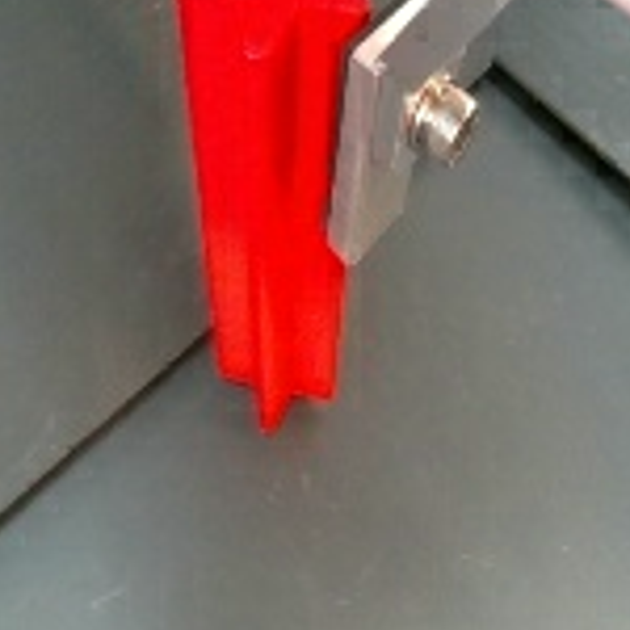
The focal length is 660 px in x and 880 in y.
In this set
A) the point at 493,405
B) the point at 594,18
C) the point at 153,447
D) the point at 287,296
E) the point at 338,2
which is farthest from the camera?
the point at 594,18

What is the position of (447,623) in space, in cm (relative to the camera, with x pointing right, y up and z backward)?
(3.4, -6.1, -18.0)

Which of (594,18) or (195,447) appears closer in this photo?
(195,447)

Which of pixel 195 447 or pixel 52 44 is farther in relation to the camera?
pixel 195 447

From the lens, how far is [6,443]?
164 millimetres

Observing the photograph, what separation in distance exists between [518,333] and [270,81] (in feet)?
0.43

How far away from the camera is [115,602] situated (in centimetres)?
16.9

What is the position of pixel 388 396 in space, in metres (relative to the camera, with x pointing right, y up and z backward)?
(0.022, -0.019, -0.206)

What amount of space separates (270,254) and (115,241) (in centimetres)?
5.4

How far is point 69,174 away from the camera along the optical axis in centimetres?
16.6

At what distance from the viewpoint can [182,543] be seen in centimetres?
17.8

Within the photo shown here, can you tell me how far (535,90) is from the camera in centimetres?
25.7

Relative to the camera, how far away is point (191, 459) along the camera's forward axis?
18.8 cm

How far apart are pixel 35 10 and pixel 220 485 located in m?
0.11

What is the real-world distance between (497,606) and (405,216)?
0.334ft

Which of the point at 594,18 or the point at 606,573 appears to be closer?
the point at 606,573

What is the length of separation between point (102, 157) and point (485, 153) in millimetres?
148

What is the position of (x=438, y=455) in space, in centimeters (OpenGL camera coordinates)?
(3.6, -3.1, -20.0)

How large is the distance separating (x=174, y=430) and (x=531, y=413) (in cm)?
10.9

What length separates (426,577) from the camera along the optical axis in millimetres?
184

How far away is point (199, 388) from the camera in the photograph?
19.7 cm

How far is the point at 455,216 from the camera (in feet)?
0.79

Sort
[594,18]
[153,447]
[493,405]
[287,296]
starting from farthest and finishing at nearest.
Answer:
[594,18] > [493,405] > [153,447] > [287,296]
